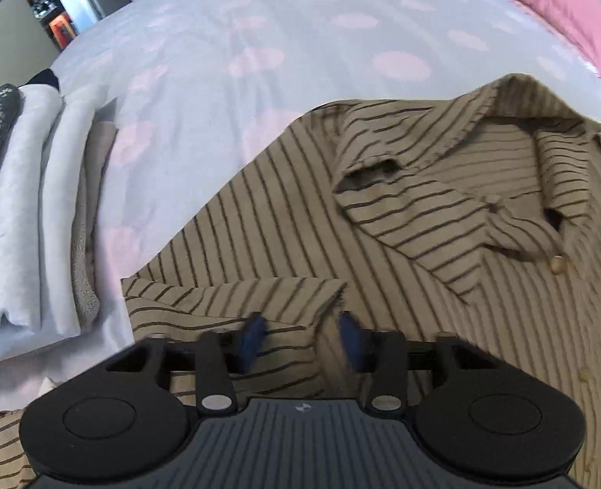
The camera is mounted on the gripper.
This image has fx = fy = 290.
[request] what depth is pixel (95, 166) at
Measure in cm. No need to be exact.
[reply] 23
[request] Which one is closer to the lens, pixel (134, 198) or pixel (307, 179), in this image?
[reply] pixel (307, 179)
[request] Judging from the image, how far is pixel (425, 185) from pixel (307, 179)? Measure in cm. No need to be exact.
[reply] 9
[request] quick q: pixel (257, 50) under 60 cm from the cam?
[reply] yep
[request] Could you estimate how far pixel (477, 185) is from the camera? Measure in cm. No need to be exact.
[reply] 19
